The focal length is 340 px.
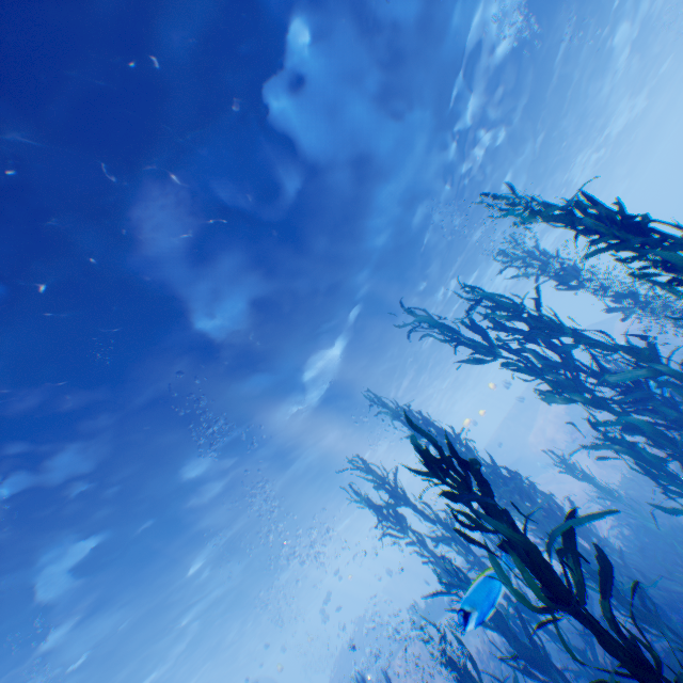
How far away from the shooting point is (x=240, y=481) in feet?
51.3

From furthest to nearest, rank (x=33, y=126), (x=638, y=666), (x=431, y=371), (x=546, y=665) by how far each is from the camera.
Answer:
(x=431, y=371) > (x=546, y=665) > (x=33, y=126) > (x=638, y=666)

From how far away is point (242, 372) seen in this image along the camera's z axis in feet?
37.8

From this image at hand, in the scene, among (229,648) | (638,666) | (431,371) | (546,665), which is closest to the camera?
(638,666)

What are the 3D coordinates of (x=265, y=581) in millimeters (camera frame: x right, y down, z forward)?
(-6256, 19644, 28000)

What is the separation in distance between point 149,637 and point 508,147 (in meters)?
30.8

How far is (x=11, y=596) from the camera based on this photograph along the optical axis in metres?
9.62

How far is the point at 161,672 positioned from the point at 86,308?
90.8 feet

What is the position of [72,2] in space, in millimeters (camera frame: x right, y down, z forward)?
(-3683, -4632, 4668)

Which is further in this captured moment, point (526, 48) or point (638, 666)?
point (526, 48)

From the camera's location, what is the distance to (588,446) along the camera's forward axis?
621 cm

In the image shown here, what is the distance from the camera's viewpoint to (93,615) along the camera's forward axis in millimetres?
13047

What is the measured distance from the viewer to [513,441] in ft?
113

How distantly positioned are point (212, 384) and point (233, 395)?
1.18 metres

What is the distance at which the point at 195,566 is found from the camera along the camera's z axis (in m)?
17.1

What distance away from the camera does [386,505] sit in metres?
9.06

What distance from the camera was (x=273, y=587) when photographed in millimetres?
31297

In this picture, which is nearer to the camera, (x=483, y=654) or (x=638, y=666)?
(x=638, y=666)

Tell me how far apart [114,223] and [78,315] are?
203 cm

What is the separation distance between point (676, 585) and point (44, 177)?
14.9m

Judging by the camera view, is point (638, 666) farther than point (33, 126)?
No

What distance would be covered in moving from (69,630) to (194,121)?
17.5 m

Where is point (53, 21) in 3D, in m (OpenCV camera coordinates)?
(-3.91, -4.35, 4.65)
